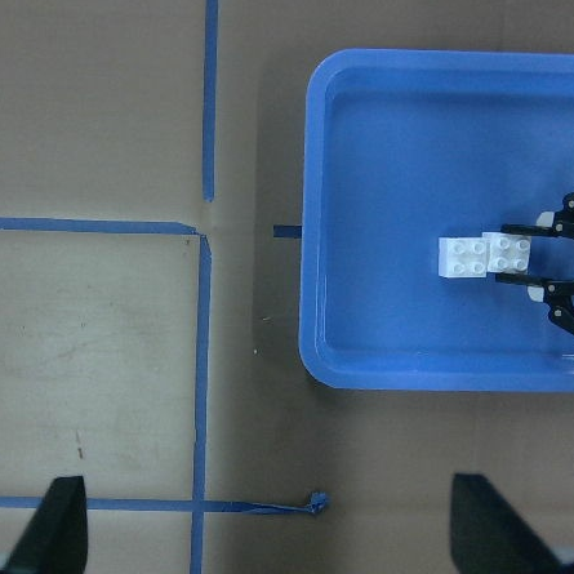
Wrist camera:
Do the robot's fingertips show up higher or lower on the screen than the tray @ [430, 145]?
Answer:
lower
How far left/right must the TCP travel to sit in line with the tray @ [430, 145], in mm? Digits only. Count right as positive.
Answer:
154
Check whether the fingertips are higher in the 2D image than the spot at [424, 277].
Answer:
no
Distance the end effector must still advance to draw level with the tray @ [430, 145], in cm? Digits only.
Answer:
35.0
